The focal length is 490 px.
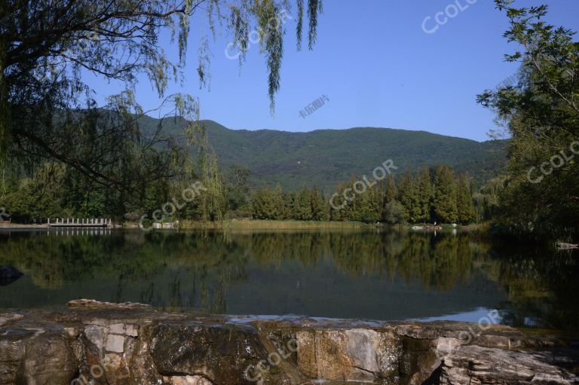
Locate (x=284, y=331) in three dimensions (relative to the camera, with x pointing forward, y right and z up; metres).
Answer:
(7.71, -0.08, -2.20)

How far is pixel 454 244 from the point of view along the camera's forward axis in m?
34.7

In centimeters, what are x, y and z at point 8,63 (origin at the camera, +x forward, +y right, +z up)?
(782, -449, 206)

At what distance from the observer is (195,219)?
12.0 m

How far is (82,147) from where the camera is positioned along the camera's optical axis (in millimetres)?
9586

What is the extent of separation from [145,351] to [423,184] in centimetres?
7008

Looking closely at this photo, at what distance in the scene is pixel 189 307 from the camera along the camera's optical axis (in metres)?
11.2

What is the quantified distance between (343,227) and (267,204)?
1209cm

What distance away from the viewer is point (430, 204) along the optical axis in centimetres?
7325

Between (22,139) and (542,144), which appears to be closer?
(22,139)

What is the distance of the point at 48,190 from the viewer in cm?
1025

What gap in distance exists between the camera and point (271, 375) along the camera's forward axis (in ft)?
23.0

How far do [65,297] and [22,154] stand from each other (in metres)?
4.20

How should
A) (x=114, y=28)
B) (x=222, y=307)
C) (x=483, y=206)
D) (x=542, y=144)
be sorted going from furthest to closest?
(x=483, y=206)
(x=542, y=144)
(x=222, y=307)
(x=114, y=28)

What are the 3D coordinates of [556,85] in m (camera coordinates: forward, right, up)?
(9.02, 4.93, 1.97)

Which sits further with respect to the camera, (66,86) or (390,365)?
(66,86)

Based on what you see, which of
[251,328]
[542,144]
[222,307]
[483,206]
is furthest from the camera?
[483,206]

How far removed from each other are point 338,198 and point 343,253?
49.2 m

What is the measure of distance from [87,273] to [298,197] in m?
61.1

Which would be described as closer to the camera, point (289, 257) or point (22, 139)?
point (22, 139)

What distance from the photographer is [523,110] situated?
35.0 feet

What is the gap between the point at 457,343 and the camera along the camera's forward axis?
7359 mm

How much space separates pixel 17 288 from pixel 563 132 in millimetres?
14904
